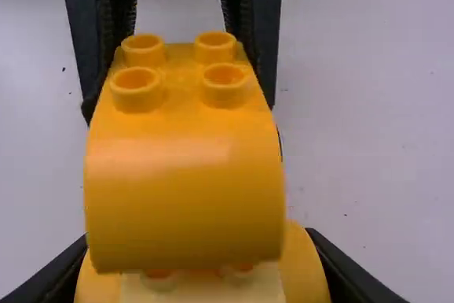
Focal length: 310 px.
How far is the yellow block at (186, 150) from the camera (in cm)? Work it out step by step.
Actual span ≈ 3.3 cm
Opposite edges: (87, 155), (278, 146)
Span in the image = sqrt((278 - 87)^2 + (155 - 146)^2) = 191 px
Distance = focal length * actual span / span in the image = 310 * 3.3 / 191 = 5.4 cm
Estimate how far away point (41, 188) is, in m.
0.124
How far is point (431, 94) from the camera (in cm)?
15.9
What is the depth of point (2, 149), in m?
0.139
